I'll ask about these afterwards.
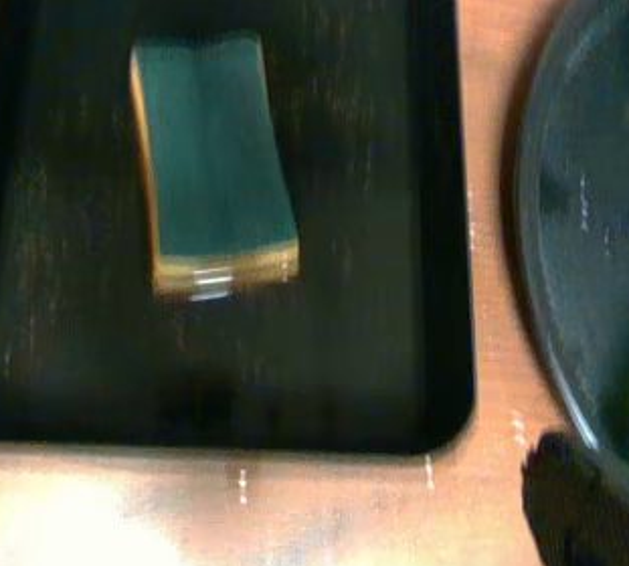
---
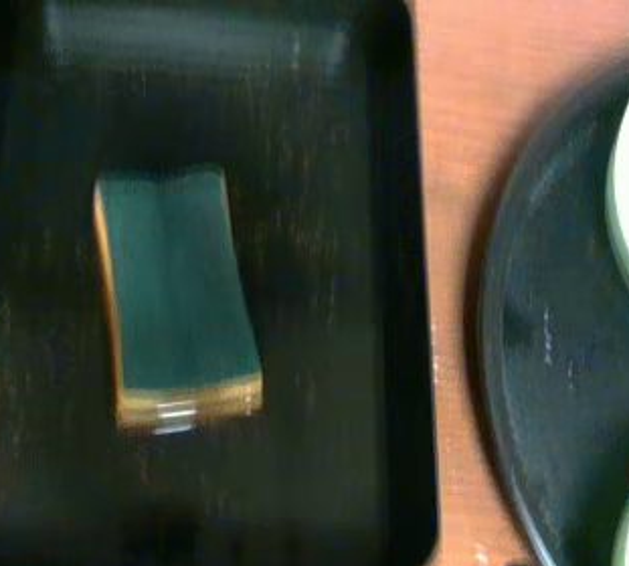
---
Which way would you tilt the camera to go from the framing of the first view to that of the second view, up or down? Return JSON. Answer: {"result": "up"}
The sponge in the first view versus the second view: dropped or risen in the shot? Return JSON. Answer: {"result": "risen"}
